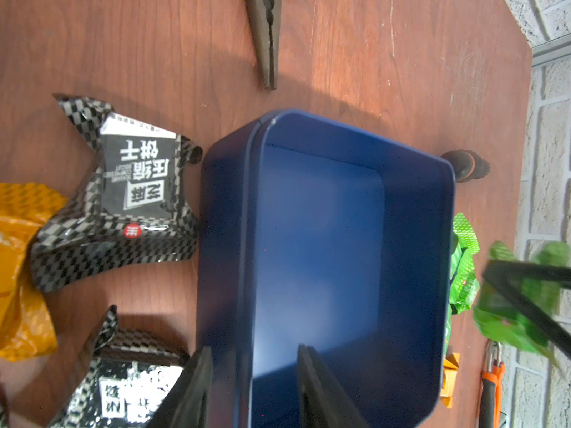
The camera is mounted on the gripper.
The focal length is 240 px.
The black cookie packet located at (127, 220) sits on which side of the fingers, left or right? Left, no doubt.
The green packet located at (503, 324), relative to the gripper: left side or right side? The answer is right.
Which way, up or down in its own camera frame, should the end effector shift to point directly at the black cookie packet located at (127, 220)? Move up in the image.
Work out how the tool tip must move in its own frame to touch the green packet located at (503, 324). It's 19.2 cm to the right, 6.5 cm down and 6.9 cm forward in the gripper's frame.
